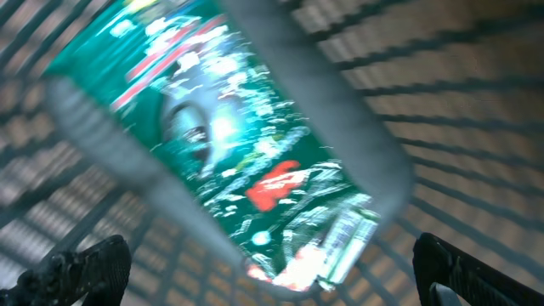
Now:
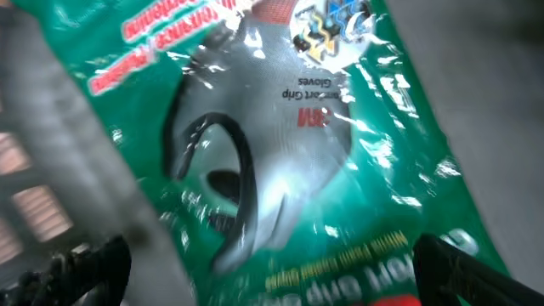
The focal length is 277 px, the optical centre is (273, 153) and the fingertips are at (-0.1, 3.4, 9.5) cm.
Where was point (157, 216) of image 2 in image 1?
[162, 166]
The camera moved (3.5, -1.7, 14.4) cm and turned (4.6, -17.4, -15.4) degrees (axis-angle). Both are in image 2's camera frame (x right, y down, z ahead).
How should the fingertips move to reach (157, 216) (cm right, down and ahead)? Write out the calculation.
Same point in image 1: (162, 166)
Lens distortion: small
Without the rotation = (162, 166) rotated by (-4.6, 17.4, 15.4) degrees = (248, 169)
Disparity in x = 248 - 157 = 91 px
Pixels from centre = 248 - 273 = -25 px
Depth = (focal length · move right - pixels from centre · move ahead) / disparity = (277 · 3.5 - (-25) · 14.4) / 91 = (969.5 - (-360)) / 91 = 1329.5 / 91 = 14.6 cm
Right of the camera = (x - centre x) · depth / focal length = (157 - 273) · 14.6 / 277 = -6.1 cm
Down from the camera = (y - centre y) · depth / focal length = (216 - 153) · 14.6 / 277 = 3.3 cm
Offset = (right, down, depth) - fingertips = (-6.1, 3.3, 14.6) - (-0.1, 3.4, 9.5) = (-6.0, -0.1, 5.1) cm
Between the fingers? no
